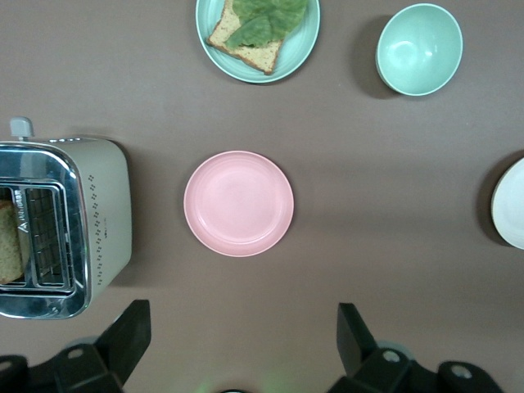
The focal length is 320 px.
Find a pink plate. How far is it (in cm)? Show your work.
Position in the image: (238, 204)
Edge pixels: (183, 203), (294, 203)
Span in the image = 294 - 183 = 111 px
Physical span ≈ 20.1 cm
Distance from the camera = focal length × physical span / span in the image = 320 × 20.1 / 111 = 57.9 cm
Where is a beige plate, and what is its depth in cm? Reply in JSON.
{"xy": [509, 204], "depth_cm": 58.4}
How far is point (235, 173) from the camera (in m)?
0.582
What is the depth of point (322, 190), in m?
0.595
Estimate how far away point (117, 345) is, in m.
0.118
